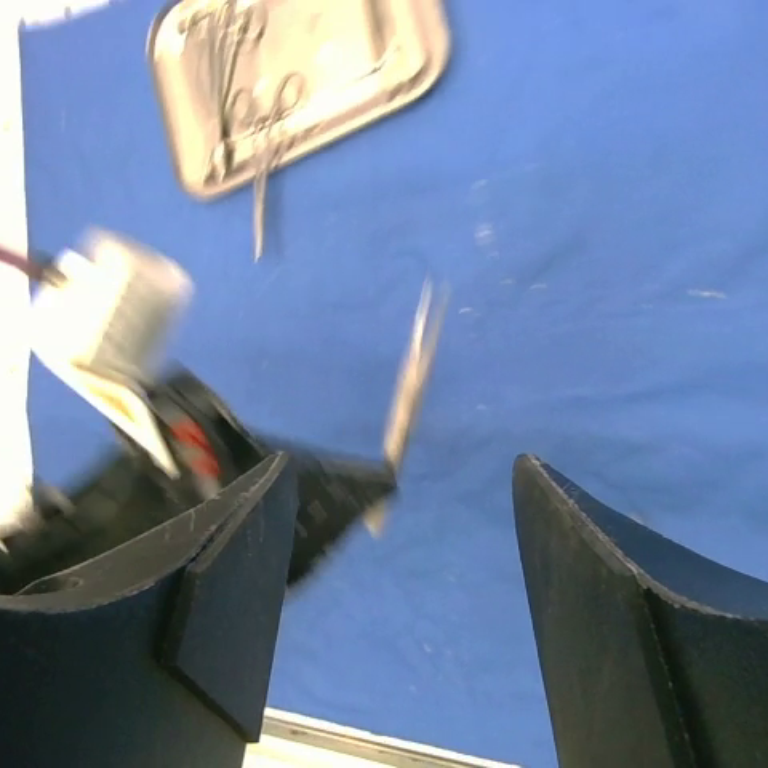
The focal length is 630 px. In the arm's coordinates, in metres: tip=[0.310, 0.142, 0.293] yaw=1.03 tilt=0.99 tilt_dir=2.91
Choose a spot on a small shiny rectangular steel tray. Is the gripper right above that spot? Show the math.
Small shiny rectangular steel tray: pixel (349, 63)
Going straight down, the gripper lands at: (588, 438)
Error right in the image ≈ -0.163 m
Error up in the image ≈ 0.271 m
Image right, in the arm's axes = (cos(yaw), sin(yaw)) = (cos(1.03), sin(1.03)) = (0.515, 0.857)
Image up, in the arm's axes = (-sin(yaw), cos(yaw)) = (-0.857, 0.515)
Move = error right × image right + error up × image up = -0.163 × (0.515, 0.857) + 0.271 × (-0.857, 0.515) = (-0.316, 0.000) m
Target = tip + move = (0.310, 0.142) + (-0.316, 0.000) = (-0.006, 0.142) m
Distance to move = √((-0.316)² + 0.000²) = 0.316 m
Lined up (within 0.02 m)? 0.316 ≥ 0.02, so no
